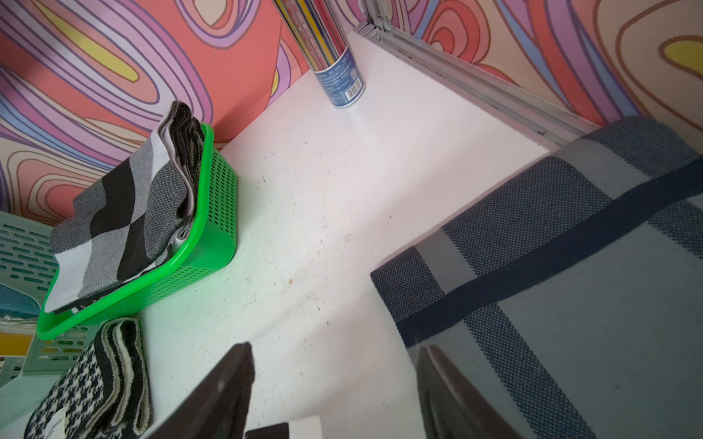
end effector to the blue-grey plaid folded scarf located at (571, 304) axial (centimetres) = 7.8
end effector to the aluminium rail located at (476, 80) axial (centimetres) = 33.8
end effector to the bright green basket located at (217, 212) axial (centimetres) = 27.1
alignment offset from the gripper axis to the aluminium rail located at (476, 80) (centimetres; count right and down as positive) = [+19.2, -9.7]
sideways move to the blue-grey plaid folded scarf located at (571, 304) (centimetres; use signs: + is right) = +17.3
